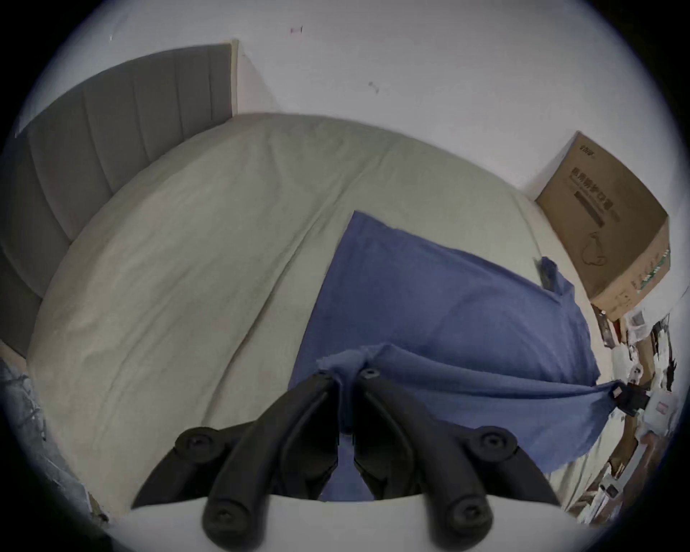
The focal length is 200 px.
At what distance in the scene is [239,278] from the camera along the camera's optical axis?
20.2 cm

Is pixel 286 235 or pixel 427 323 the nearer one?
pixel 427 323

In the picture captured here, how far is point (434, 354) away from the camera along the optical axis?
0.187 m

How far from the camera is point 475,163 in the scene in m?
0.691

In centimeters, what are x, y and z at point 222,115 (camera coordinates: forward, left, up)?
(56.2, 50.3, 66.0)

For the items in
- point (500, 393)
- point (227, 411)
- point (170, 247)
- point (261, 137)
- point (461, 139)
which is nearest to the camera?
point (227, 411)

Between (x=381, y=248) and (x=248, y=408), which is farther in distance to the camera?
(x=381, y=248)

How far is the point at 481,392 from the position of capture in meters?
0.167

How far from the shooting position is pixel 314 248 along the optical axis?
243 millimetres

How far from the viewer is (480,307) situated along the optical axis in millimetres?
233

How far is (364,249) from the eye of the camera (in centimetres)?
25.4

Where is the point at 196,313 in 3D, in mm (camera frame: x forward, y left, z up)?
(170, 152, -38)

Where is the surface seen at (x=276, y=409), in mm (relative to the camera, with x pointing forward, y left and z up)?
(63, 26, -49)

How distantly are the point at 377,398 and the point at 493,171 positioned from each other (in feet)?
3.449

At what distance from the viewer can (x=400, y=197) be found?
1.142 ft

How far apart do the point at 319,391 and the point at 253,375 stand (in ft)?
0.351

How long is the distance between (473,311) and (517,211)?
0.541m

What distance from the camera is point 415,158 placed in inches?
19.82

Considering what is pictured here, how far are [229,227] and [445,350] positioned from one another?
0.303m

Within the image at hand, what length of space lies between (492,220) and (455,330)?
0.347 meters

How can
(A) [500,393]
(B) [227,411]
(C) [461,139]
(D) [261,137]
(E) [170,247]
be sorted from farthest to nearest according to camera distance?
1. (C) [461,139]
2. (D) [261,137]
3. (E) [170,247]
4. (A) [500,393]
5. (B) [227,411]

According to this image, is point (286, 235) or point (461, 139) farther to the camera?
point (461, 139)

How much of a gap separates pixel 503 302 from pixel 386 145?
52.7cm
